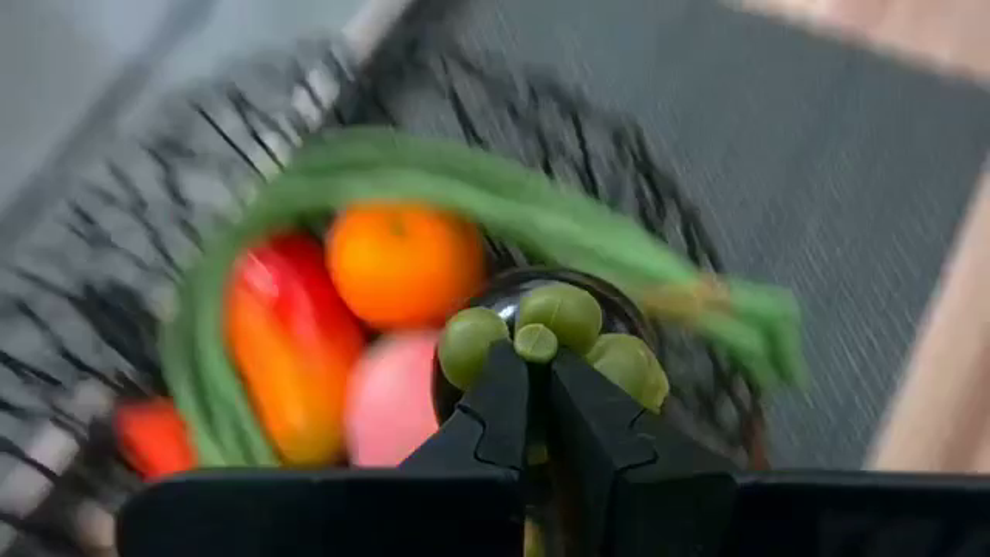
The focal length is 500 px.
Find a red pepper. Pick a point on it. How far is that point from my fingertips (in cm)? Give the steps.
Where the fingertips would meet: at (544, 370), depth ~ 11.0 cm
Red pepper: at (286, 348), depth ~ 24.1 cm
Forward = object depth - fingertip depth = 24.1 - 11.0 = 13.1 cm
Right of the fingertips ~ -11.2 cm
Down from the fingertips ~ 1.3 cm
Total distance = sqrt(forward**2 + right**2 + down**2) = sqrt(13.1**2 + (-11.2)**2 + 1.3**2) = 17.3 cm
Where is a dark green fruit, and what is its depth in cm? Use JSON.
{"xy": [532, 334], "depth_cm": 10.3}
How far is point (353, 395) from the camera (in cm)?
23.0
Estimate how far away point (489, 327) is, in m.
0.114
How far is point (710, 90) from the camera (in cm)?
32.2
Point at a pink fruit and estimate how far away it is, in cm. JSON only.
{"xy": [387, 404], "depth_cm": 21.7}
